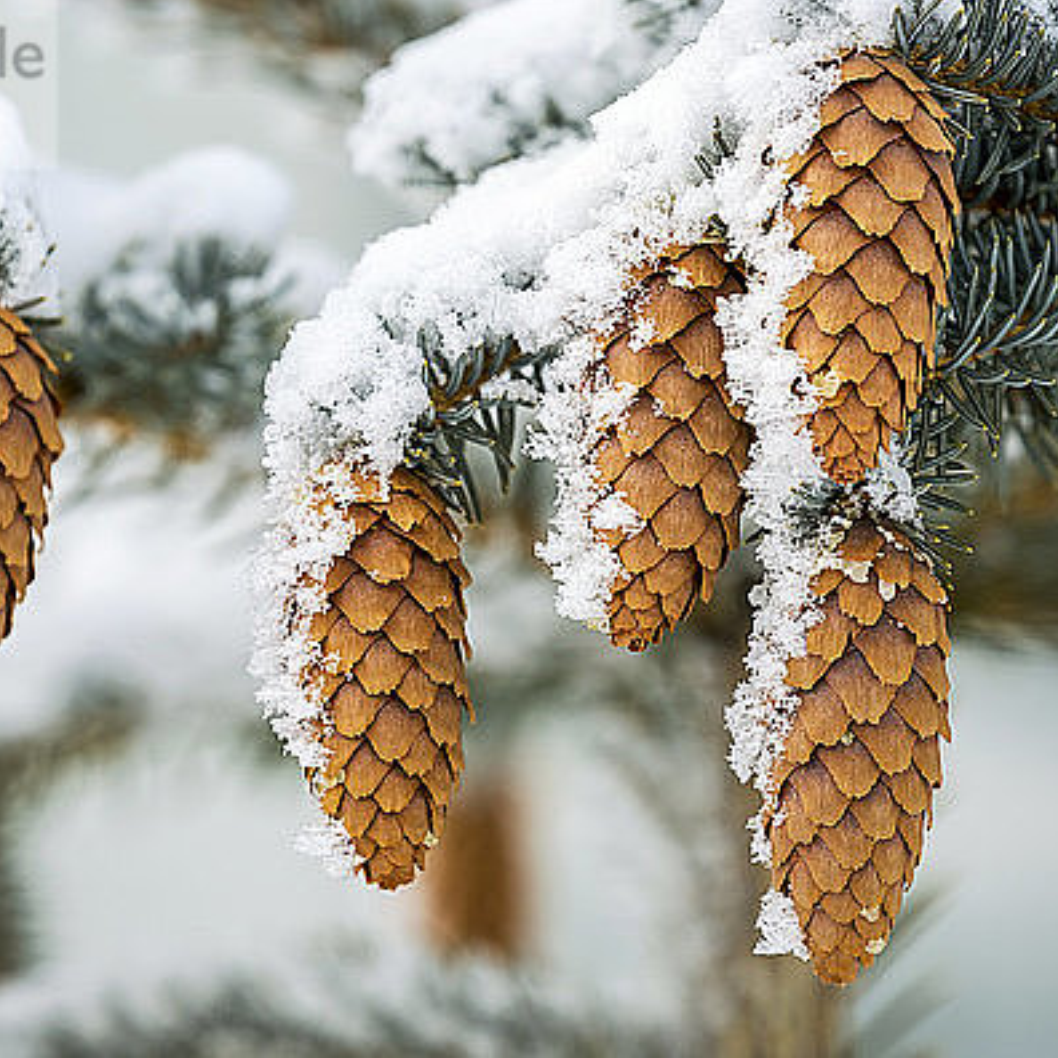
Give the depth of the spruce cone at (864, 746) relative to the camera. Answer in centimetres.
37.6 cm

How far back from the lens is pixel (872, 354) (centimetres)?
35.0 cm

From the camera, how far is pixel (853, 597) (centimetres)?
38.3 cm

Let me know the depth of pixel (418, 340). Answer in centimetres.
40.9 cm

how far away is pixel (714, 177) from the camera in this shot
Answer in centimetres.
38.3 cm

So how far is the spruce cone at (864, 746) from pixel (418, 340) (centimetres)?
11.3 cm

